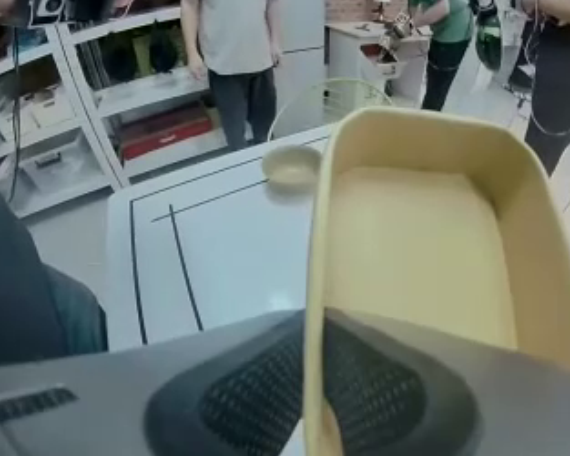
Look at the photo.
Q1. which is nearer, pixel (250, 30) or pixel (281, 254)
Format: JSON
A1. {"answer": "pixel (281, 254)"}

Q2. depth of pixel (246, 205)
(Unit: inches) Format: JSON
A2. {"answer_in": 18.8}

Q3. how far apart pixel (115, 289) and pixel (246, 205)
(Unit: inches) Format: JSON
A3. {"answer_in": 9.6}

